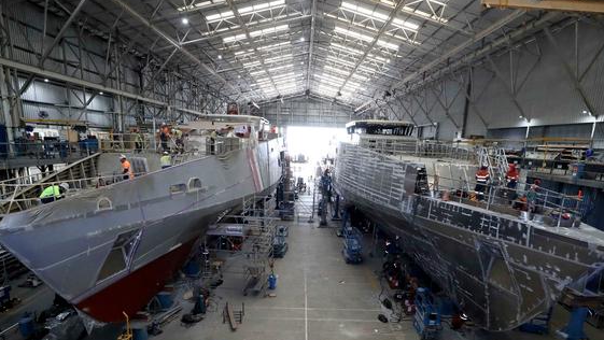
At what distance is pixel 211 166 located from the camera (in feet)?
27.6

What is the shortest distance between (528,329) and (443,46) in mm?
15891

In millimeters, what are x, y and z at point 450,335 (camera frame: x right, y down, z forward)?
(4068, 4514, 7479)

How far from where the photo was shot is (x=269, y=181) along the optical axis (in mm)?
14307

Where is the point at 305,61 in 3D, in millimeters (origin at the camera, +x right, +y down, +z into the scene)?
(381, -11021, 28707)

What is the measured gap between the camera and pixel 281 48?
2399 cm

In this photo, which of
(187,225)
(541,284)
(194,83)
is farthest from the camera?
(194,83)

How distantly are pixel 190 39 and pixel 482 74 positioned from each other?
19389mm

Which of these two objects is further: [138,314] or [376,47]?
[376,47]

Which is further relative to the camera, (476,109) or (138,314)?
(476,109)

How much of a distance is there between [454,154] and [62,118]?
18.1m

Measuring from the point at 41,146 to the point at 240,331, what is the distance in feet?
35.5

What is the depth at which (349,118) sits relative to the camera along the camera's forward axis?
45.8 meters

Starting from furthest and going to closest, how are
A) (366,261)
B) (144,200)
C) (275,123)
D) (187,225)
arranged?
(275,123) → (366,261) → (187,225) → (144,200)

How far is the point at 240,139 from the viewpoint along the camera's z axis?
9748 millimetres

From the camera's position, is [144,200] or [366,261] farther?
[366,261]

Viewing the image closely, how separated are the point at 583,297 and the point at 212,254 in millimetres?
11439

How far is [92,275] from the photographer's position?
594 centimetres

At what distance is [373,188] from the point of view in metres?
10.0

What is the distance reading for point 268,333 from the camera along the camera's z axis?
292 inches

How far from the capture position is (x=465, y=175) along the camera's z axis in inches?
323

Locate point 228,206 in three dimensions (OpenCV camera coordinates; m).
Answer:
(-2.48, 1.23, 9.59)

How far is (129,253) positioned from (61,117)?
11.9 meters
